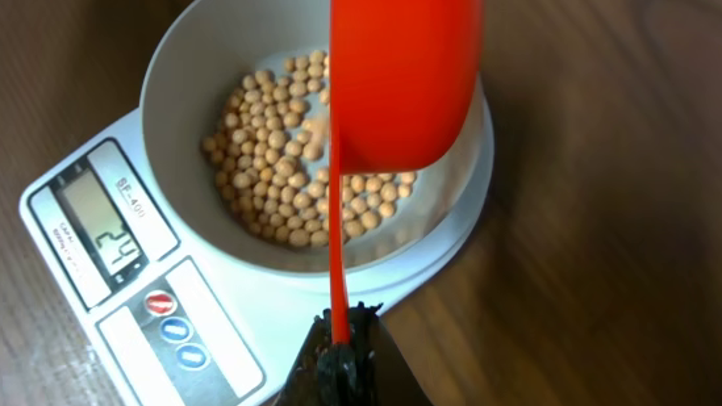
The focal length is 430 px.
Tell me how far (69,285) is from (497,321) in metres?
0.21

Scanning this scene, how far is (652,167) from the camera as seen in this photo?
0.24m

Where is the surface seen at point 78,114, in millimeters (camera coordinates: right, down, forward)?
(-158, -49, 228)

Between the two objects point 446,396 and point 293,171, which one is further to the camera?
point 446,396

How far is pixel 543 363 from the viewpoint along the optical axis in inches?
8.48

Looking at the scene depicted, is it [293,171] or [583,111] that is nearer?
[293,171]

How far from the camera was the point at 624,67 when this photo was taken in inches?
10.01

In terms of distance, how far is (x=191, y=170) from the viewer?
16.1 centimetres

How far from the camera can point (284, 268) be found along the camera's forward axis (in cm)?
13.9

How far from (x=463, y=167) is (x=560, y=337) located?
12.2 cm

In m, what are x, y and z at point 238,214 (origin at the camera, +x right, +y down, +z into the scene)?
(-0.051, 0.005, 0.173)

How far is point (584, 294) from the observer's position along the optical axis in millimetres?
224

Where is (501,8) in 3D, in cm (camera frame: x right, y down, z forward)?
(8.4, -11.6, 25.8)

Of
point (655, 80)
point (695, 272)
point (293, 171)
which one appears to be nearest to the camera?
point (293, 171)

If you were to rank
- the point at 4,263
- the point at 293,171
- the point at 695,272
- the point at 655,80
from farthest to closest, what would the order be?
the point at 655,80 → the point at 695,272 → the point at 4,263 → the point at 293,171

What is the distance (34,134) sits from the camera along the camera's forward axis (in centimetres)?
22.4

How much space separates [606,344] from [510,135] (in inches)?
4.60

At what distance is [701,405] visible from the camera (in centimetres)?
21.6

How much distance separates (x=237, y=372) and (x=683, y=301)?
224 mm

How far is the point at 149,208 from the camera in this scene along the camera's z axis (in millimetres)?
198

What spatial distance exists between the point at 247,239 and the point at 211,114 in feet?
0.19

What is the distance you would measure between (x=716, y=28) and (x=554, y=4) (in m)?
0.10

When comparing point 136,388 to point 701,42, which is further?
point 701,42
